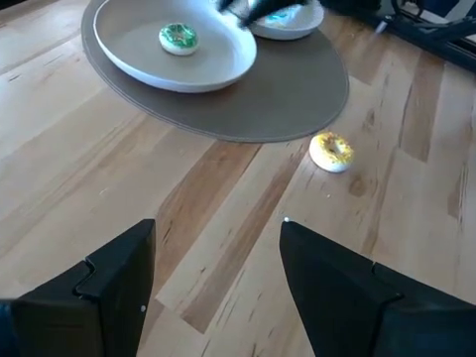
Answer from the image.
If the green donut at (178, 34) is tapped gently on its right side as the camera sees it, so it shifts a bit, are the yellow donut at (330, 152) and the green donut at (178, 34) closer together or further apart afterwards? Answer: Further apart
Is the yellow donut at (330, 152)'s center x pixel coordinate less than the green donut at (178, 34)'s? Answer: No
